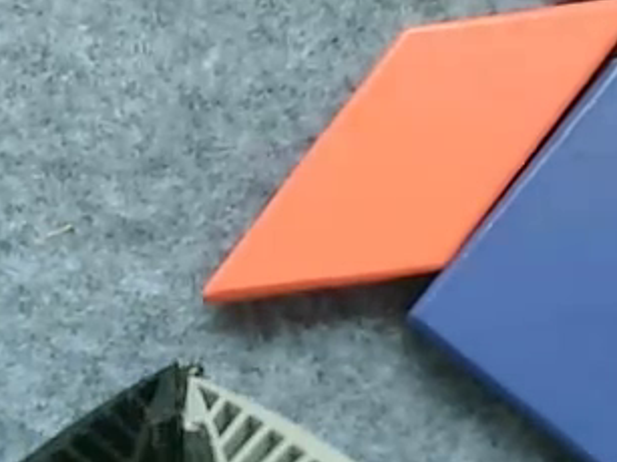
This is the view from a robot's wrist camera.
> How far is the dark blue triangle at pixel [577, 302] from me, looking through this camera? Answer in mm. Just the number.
125
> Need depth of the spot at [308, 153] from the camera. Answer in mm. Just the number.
130
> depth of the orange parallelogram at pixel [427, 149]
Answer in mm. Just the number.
129
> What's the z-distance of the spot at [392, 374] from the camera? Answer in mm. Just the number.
134
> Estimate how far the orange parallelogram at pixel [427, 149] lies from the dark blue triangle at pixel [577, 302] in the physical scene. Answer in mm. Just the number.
29
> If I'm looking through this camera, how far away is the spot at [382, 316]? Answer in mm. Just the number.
135
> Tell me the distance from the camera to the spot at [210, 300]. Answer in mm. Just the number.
128
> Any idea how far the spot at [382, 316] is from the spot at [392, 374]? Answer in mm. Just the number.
9
